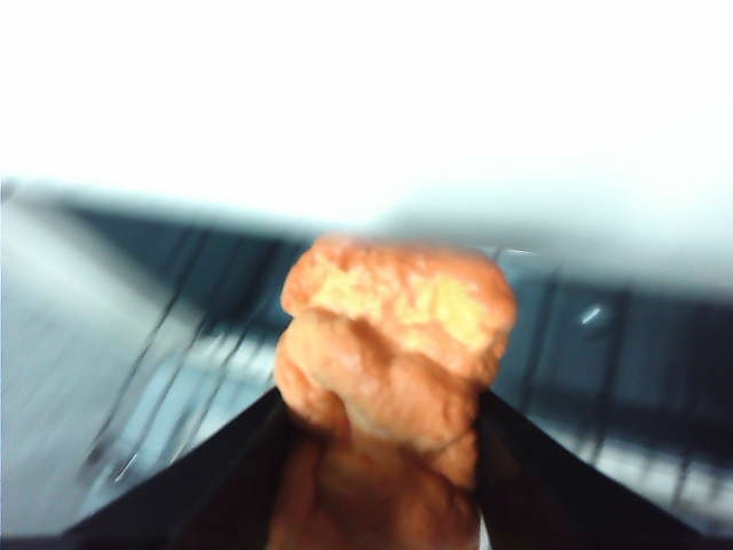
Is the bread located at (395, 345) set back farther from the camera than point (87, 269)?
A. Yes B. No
B. No
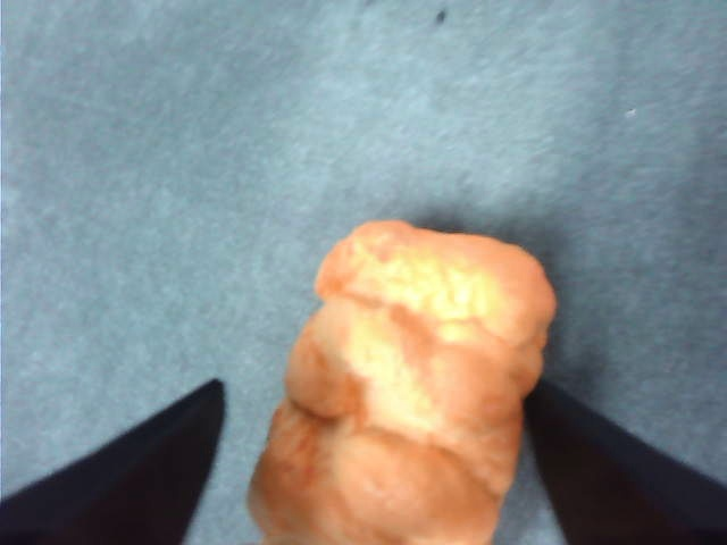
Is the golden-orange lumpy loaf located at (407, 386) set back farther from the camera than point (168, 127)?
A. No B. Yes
A. No
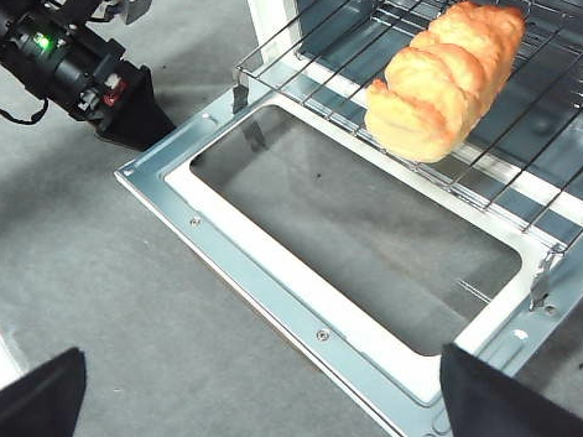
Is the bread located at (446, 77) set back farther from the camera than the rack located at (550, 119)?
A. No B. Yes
A. No
